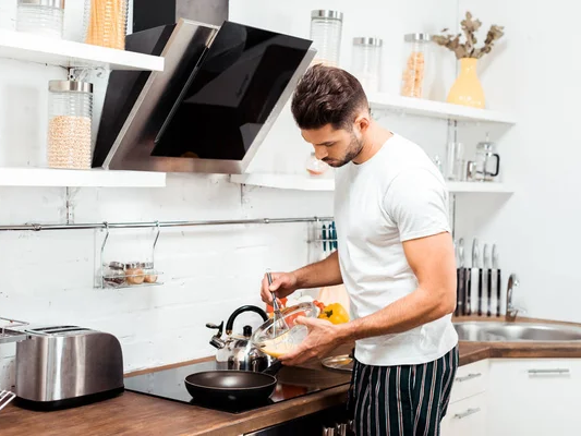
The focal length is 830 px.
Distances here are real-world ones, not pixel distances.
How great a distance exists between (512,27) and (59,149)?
8.08 feet

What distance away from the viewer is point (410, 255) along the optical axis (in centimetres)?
208

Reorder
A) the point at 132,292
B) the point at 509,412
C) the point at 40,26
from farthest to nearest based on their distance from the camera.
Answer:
1. the point at 509,412
2. the point at 132,292
3. the point at 40,26

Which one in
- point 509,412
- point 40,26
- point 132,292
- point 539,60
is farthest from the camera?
point 539,60

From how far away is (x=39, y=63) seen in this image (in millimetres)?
2358

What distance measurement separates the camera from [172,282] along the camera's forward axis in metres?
2.76

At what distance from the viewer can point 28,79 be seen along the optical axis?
7.66 feet

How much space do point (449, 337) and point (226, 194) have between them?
102 cm

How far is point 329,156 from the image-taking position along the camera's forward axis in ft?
7.03

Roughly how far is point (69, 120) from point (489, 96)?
238 centimetres

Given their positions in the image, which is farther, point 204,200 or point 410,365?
point 204,200

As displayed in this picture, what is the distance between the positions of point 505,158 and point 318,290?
1251 mm

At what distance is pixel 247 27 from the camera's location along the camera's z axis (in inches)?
93.3

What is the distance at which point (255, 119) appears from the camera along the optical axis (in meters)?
2.70

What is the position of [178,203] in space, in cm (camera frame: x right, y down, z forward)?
(-37, -5, 277)

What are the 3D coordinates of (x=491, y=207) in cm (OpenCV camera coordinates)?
(96, -5, 397)

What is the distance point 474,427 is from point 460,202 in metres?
1.36

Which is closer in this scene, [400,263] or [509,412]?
[400,263]

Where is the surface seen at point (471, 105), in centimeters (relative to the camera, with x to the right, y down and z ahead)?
(82, -51, 377)

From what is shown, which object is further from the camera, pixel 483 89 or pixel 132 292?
pixel 483 89

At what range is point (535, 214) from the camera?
380 centimetres

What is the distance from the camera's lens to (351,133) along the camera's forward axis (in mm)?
2114

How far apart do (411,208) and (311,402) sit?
63 centimetres
